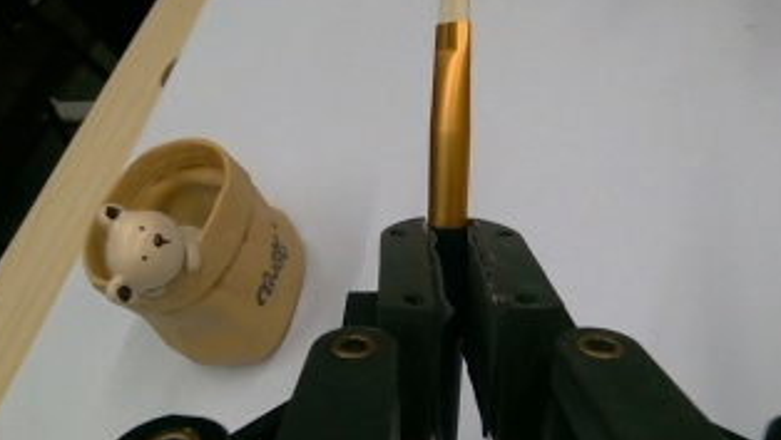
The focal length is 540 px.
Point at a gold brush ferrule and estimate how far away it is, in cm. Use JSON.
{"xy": [448, 132], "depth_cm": 9.7}
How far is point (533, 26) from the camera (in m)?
0.325
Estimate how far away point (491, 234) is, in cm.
10.1
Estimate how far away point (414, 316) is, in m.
0.077
